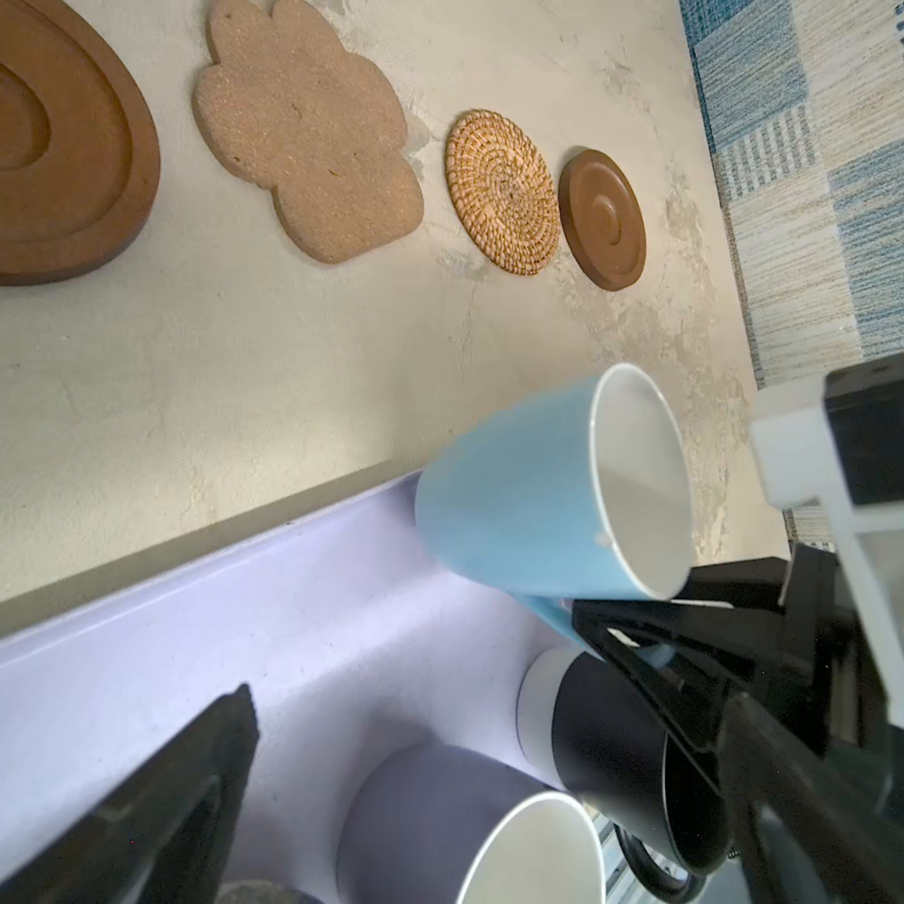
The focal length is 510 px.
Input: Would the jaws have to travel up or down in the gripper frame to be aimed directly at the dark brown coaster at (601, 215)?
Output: up
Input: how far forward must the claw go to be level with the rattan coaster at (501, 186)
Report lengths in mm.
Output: 325
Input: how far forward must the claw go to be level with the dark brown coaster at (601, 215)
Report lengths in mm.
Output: 393
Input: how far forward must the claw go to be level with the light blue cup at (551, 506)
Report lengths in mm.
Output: 85
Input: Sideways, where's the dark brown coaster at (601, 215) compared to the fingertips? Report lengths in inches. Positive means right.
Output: +4.0
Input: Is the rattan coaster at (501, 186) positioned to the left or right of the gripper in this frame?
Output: right
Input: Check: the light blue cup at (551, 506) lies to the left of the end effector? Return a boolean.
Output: False
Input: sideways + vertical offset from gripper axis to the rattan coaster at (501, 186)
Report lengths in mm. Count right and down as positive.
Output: (+16, -75)
